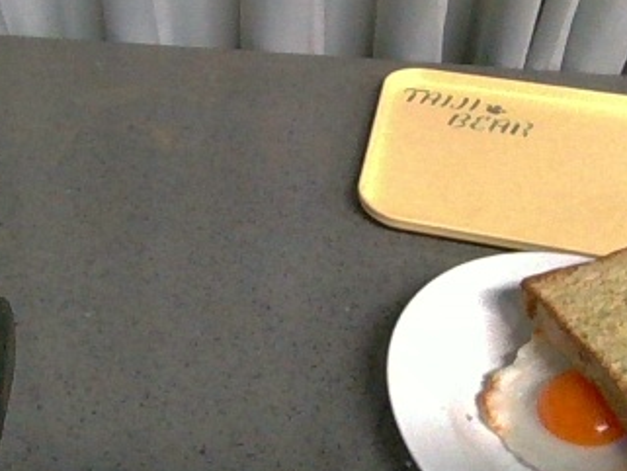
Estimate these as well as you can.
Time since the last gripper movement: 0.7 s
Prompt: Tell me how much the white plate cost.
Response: Can't tell from the photo.

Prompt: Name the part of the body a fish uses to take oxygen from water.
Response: Its gills.

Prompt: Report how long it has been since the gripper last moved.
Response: 0.7 s

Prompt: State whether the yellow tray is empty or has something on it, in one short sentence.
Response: The part of the yellow tray in view is empty.

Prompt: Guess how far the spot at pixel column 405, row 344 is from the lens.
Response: approximately 407 millimeters

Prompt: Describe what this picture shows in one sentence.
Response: A white plate with a fried egg and a slice of bread sits on a dark speckled surface near a yellow tray with writing on it, with a pale curtain behind.

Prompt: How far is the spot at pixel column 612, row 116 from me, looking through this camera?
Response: approximately 657 millimeters

